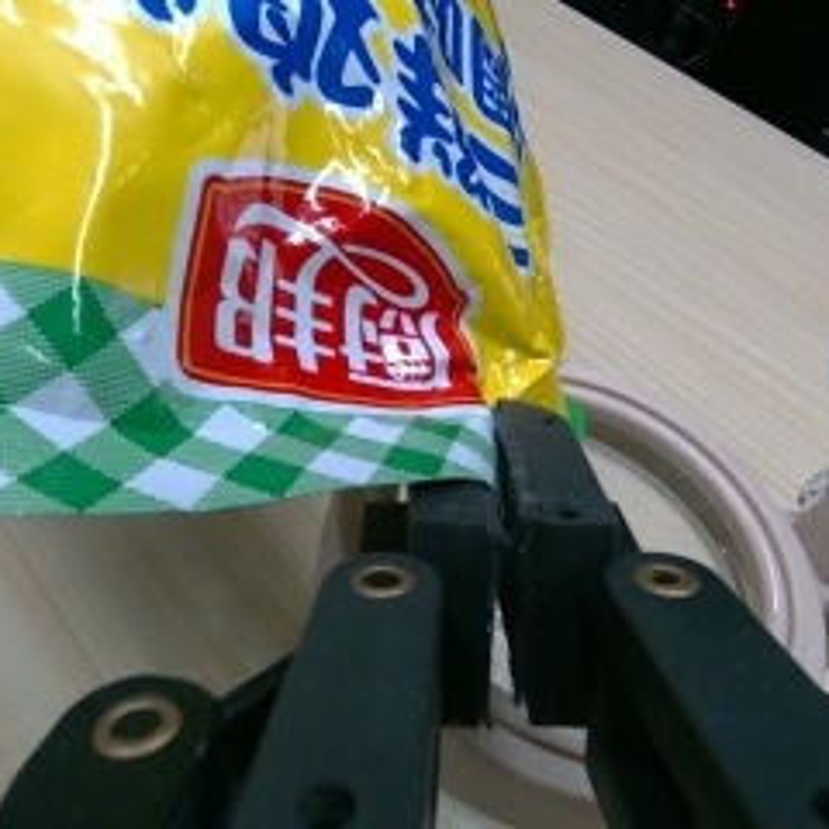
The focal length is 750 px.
- Would turning the camera left swing it away from or toward the yellow snack bag @ (115, 243)?
- Toward
- To set a cup down right next to the yellow snack bag @ (115, 243), which side of the image should it go on, right or left?
- Left
